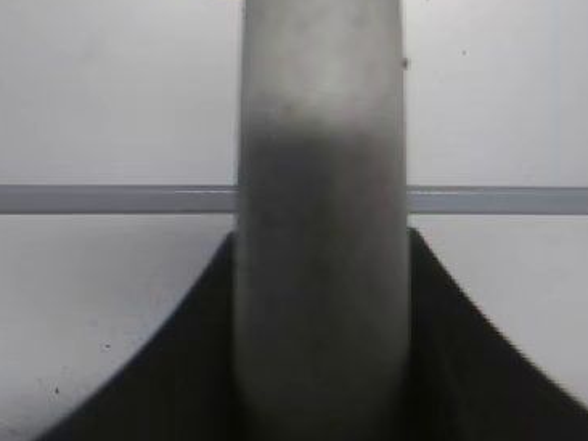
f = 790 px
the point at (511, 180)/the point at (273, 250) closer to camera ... point at (273, 250)
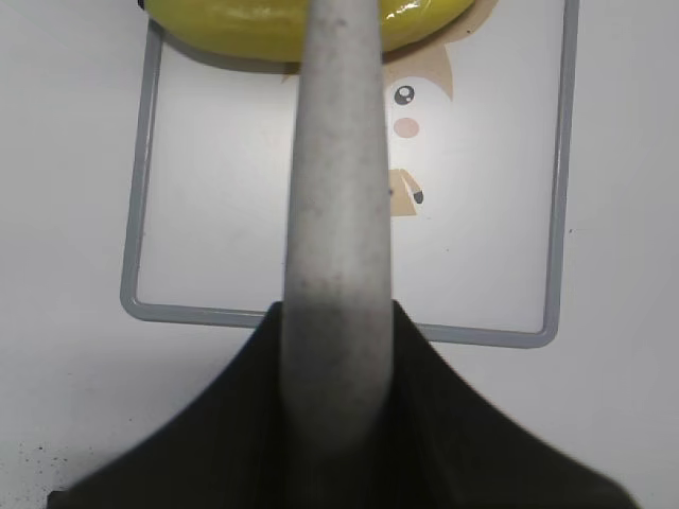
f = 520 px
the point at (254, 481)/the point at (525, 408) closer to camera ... point at (254, 481)
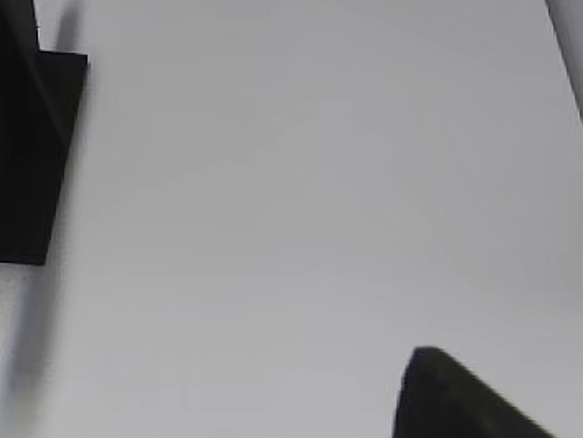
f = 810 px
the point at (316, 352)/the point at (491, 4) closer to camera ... point at (316, 352)
